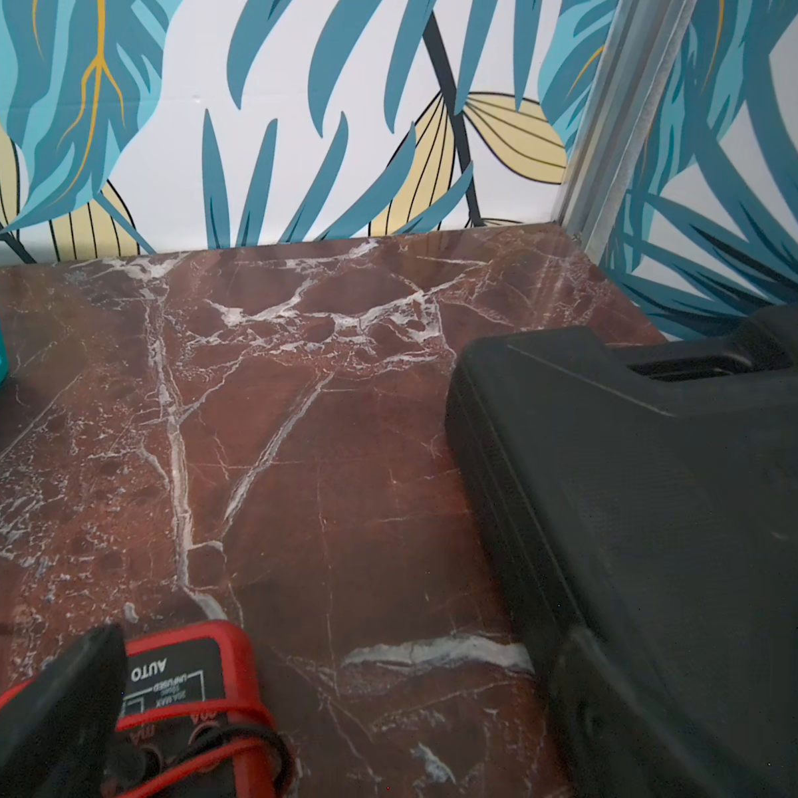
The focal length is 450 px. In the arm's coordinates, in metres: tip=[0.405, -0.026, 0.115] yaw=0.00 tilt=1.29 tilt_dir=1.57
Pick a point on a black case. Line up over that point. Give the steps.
Black case: pixel (727, 497)
Going straight down, the gripper lands at: (338, 759)
Error right in the image: about 0.137 m
Error up in the image: about 0.058 m
Image right, in the arm's axes = (cos(yaw), sin(yaw)) = (cos(0.00), sin(0.00)) = (1.000, 0.000)
Image up, in the arm's axes = (-sin(yaw), cos(yaw)) = (0.000, 1.000)
Move = error right * image right + error up * image up = 0.137 * (1.000, 0.000) + 0.058 * (0.000, 1.000) = (0.137, 0.058) m
Target = tip + move = (0.405, -0.026) + (0.137, 0.058) = (0.542, 0.032) m
Distance to move = sqrt(0.137^2 + 0.058^2) = 0.149 m
Lined up to begin with (within 0.02 m)? 0.149 >= 0.02, so no
